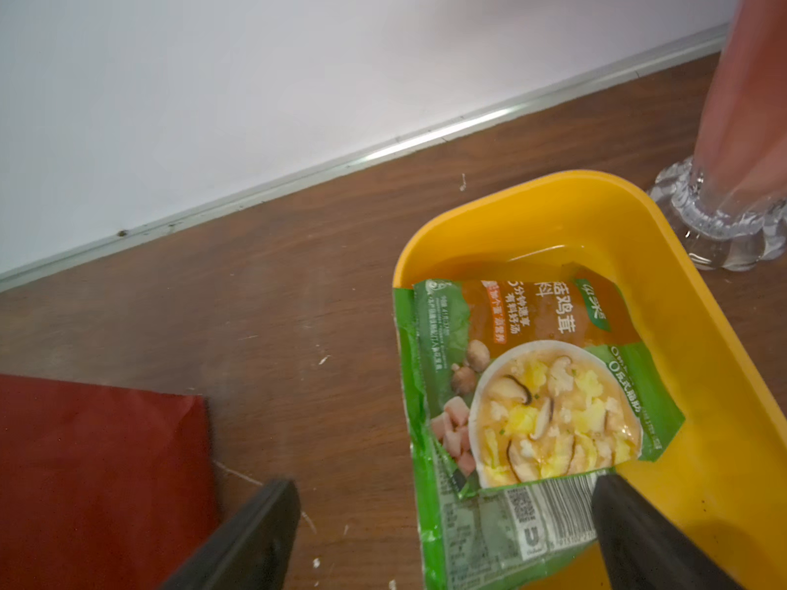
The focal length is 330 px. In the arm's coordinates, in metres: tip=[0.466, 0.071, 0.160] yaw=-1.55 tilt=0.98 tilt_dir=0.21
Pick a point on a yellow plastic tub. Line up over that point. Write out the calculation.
Yellow plastic tub: pixel (744, 408)
Where the gripper would land: (470, 485)
Gap right in the image ≈ 0.130 m
Gap up in the image ≈ 0.031 m
Image right, in the arm's axes = (cos(yaw), sin(yaw)) = (cos(-1.55), sin(-1.55)) = (0.021, -1.000)
Image up, in the arm's axes = (-sin(yaw), cos(yaw)) = (1.000, 0.021)
Move = gap right · image right + gap up · image up = 0.130 · (0.021, -1.000) + 0.031 · (1.000, 0.021) = (0.034, -0.129) m
Goal = tip + move = (0.466, 0.071) + (0.034, -0.129) = (0.500, -0.058) m
Length of the move = √(0.034² + (-0.129)²) = 0.133 m
Lined up already (within 0.02 m)? 0.133 ≥ 0.02, so no
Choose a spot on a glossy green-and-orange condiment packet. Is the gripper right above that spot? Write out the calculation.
Glossy green-and-orange condiment packet: pixel (533, 389)
Where the gripper would land: (470, 485)
Gap right in the image ≈ 0.035 m
Gap up in the image ≈ 0.043 m
Image right, in the arm's axes = (cos(yaw), sin(yaw)) = (cos(-1.55), sin(-1.55)) = (0.021, -1.000)
Image up, in the arm's axes = (-sin(yaw), cos(yaw)) = (1.000, 0.021)
Move = gap right · image right + gap up · image up = 0.035 · (0.021, -1.000) + 0.043 · (1.000, 0.021) = (0.044, -0.034) m
Goal = tip + move = (0.466, 0.071) + (0.044, -0.034) = (0.510, 0.037) m
Length of the move = √(0.044² + (-0.034)²) = 0.056 m
Lined up (within 0.02 m)? 0.056 ≥ 0.02, so no
